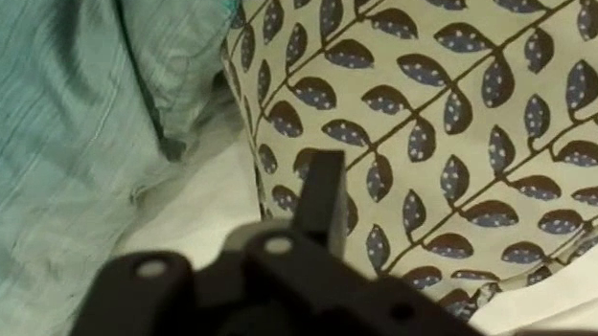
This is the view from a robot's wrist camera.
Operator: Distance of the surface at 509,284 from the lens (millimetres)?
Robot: Estimated at 296 mm.
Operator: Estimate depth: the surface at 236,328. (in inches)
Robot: Looks like 4.7 in.
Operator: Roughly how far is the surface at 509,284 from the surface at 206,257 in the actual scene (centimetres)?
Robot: 24.5 cm
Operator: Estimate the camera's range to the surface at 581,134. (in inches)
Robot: Approximately 10.3 in.
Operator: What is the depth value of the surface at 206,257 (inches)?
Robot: It's 19.3 in away.
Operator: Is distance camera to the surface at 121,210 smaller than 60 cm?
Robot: Yep
